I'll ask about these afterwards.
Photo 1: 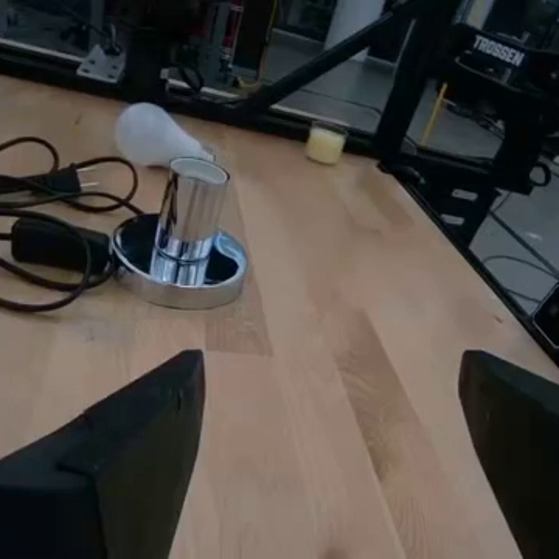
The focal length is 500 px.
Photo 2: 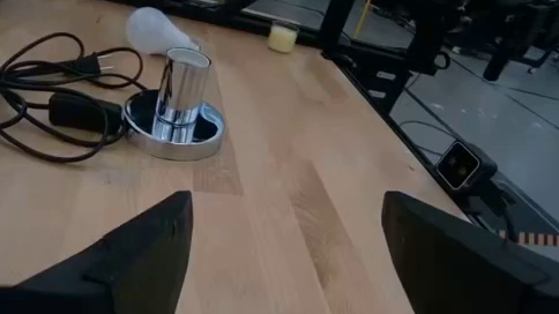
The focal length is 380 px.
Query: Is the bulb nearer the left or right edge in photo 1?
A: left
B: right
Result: A
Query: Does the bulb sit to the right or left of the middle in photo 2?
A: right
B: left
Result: B
